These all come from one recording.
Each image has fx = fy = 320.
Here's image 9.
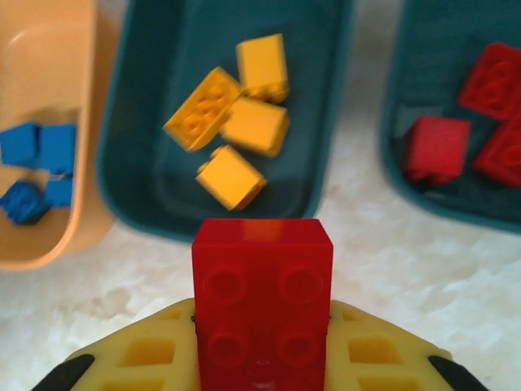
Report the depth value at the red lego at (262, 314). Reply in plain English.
Depth: 7.1 cm.
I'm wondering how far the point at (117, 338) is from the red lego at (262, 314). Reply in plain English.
I get 3.1 cm.
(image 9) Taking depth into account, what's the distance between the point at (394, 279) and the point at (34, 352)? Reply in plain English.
~33.3 cm
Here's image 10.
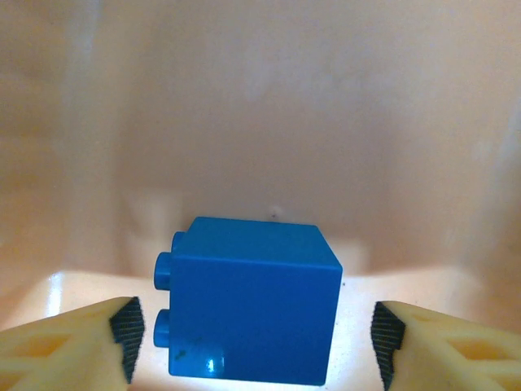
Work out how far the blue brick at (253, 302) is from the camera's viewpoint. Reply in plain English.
Looks like 7.2 cm.
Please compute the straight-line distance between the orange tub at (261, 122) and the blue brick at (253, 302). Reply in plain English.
Roughly 5.1 cm.
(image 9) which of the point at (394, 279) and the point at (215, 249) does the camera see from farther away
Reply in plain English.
The point at (394, 279).
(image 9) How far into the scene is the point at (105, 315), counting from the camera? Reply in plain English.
Close to 29.0 cm.
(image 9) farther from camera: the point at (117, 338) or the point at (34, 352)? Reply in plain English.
The point at (34, 352) is farther.
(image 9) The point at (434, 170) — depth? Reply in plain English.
It's about 21.9 cm away.
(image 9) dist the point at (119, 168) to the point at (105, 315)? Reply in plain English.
That's roughly 13.9 cm.
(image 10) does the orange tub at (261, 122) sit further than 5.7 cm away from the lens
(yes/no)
yes
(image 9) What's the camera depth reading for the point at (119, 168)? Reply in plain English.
Its depth is about 24.9 cm.
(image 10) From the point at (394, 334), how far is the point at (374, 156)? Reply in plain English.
5.0 cm or so.
